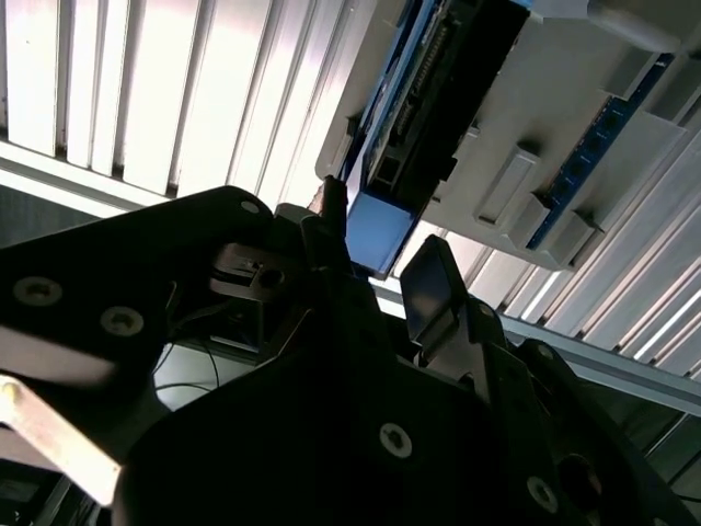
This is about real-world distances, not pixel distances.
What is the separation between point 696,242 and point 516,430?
13.45 inches

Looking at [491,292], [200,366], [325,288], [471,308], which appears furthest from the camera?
[200,366]

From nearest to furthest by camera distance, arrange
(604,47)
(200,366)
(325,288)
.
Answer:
(325,288) → (604,47) → (200,366)

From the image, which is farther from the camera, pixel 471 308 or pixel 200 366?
pixel 200 366

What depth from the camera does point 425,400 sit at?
0.079 m

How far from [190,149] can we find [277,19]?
104mm

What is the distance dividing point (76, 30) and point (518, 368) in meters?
0.309

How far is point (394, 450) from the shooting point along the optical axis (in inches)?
2.45

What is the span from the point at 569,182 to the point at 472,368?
22.9cm

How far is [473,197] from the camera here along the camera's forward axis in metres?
0.299

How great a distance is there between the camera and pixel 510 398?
82 millimetres

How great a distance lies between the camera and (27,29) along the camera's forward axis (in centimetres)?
26.1

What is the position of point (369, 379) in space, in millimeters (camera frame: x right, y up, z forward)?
(3, -20, 72)

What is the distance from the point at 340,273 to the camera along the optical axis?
0.314 feet

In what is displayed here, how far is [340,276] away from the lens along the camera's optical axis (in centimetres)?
9.4

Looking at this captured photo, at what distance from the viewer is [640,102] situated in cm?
24.2

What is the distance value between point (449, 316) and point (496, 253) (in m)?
0.227

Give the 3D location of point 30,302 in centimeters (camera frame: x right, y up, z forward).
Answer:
(-4.7, -0.6, 6.3)

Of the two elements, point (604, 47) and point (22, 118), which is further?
point (22, 118)

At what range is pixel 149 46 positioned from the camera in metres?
0.264

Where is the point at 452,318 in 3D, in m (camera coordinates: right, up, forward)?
(0.028, -0.016, 0.118)

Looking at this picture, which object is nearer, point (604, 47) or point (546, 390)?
point (546, 390)

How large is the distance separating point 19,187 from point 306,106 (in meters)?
0.223
